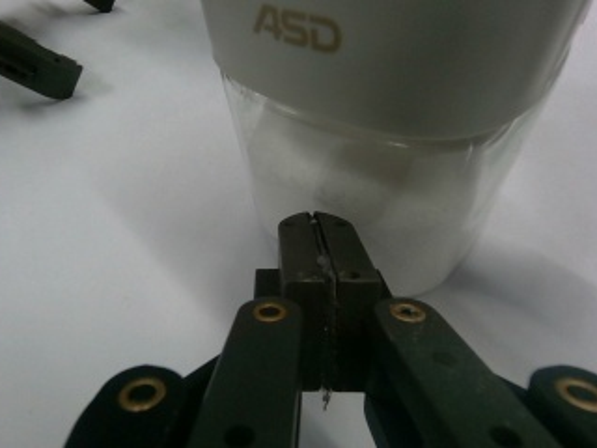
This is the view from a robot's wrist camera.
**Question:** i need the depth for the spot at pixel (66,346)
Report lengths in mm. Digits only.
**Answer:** 129

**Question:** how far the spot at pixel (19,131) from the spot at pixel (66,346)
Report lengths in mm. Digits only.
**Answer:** 126

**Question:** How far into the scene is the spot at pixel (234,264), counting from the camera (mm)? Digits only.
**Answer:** 142

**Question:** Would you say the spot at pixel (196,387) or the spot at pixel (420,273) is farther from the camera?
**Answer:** spot at pixel (420,273)

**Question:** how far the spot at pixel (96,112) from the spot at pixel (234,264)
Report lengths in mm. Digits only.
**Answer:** 120

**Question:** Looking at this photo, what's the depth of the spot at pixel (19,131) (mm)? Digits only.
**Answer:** 195

